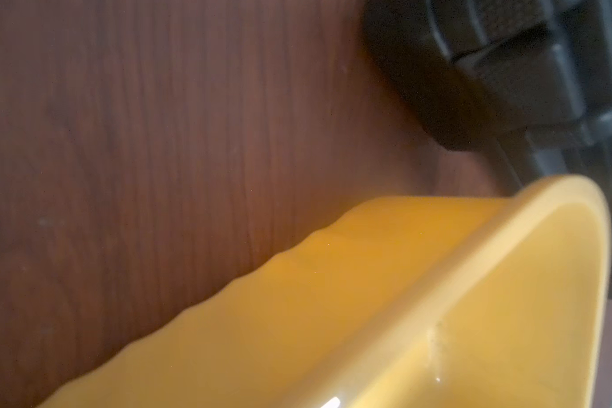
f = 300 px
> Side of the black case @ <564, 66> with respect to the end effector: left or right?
Right
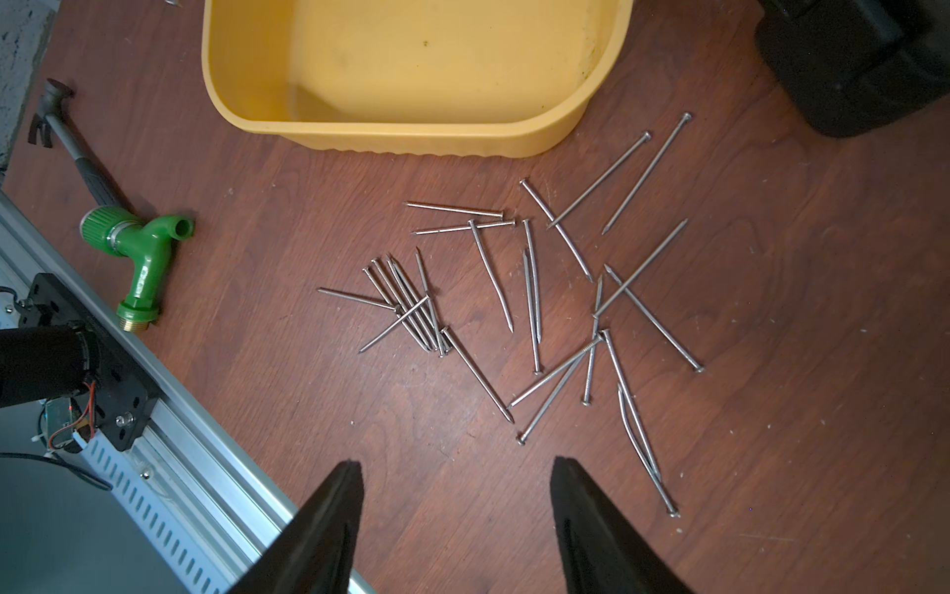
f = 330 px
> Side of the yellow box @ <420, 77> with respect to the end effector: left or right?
Left
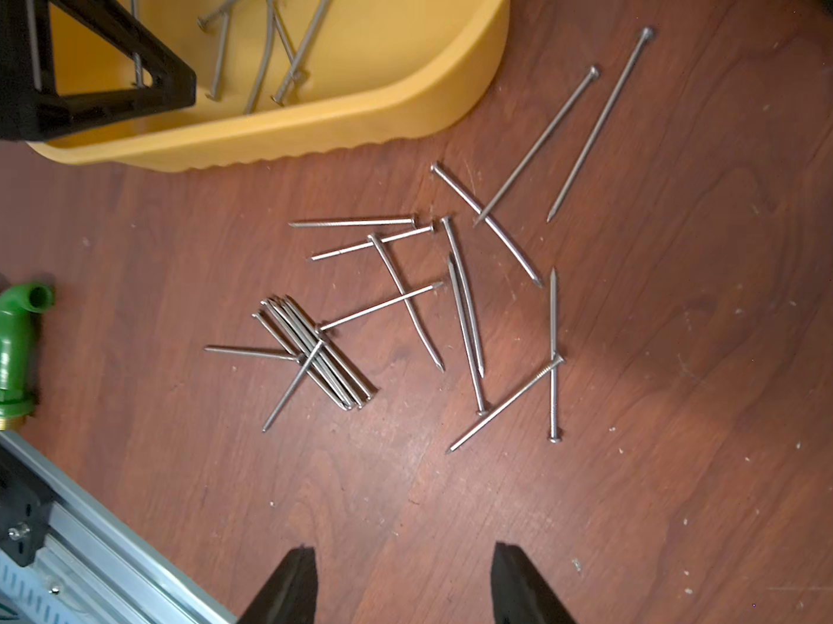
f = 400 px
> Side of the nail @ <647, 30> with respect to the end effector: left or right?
Right
